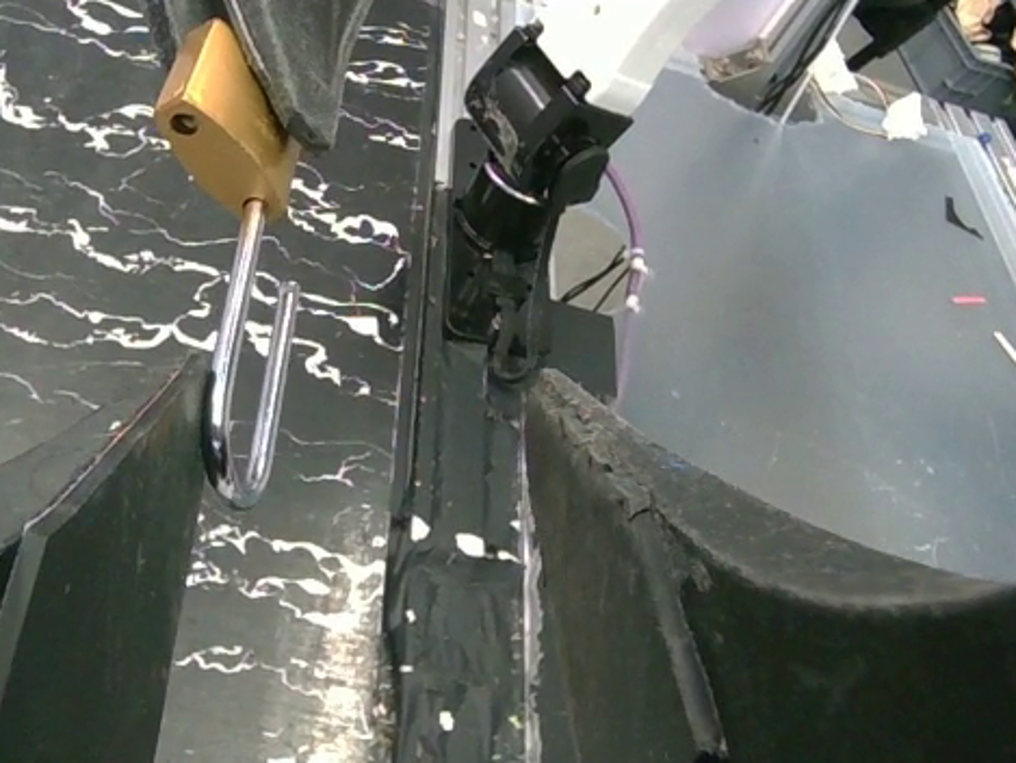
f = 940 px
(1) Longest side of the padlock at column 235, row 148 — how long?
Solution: 3.4 centimeters
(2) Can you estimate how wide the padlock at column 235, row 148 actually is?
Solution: 1.9 centimeters
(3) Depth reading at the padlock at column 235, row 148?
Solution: 16.3 centimeters
